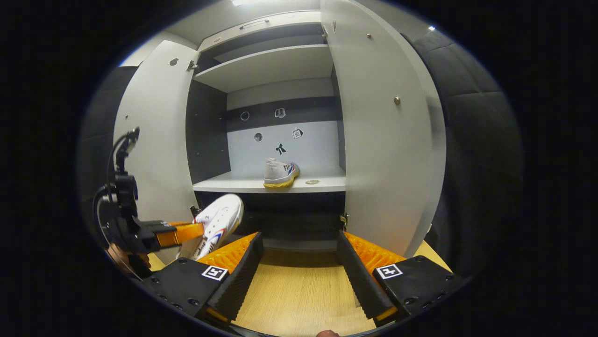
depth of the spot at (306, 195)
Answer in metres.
Estimated at 0.629 metres.

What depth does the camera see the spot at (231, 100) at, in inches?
The camera is 22.5 inches from the spot at (231, 100).

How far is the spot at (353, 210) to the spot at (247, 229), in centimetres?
About 35.4 centimetres apart.

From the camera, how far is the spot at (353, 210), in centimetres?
I'd say 27.3 centimetres.

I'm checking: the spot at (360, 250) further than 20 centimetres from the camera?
nope

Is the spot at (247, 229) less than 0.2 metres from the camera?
nope

